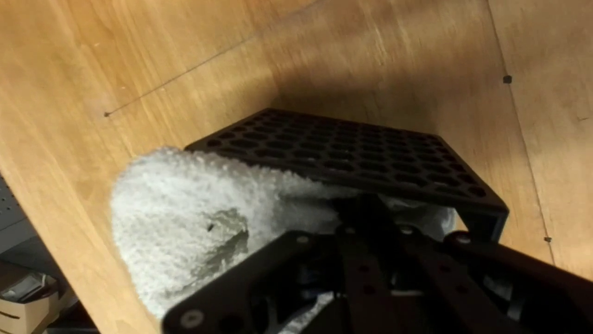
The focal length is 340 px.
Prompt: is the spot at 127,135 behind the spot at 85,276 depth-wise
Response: no

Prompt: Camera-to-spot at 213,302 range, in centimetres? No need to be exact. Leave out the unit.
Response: 9

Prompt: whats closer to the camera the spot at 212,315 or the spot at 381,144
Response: spot at 212,315

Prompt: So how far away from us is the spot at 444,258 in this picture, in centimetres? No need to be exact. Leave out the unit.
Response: 10

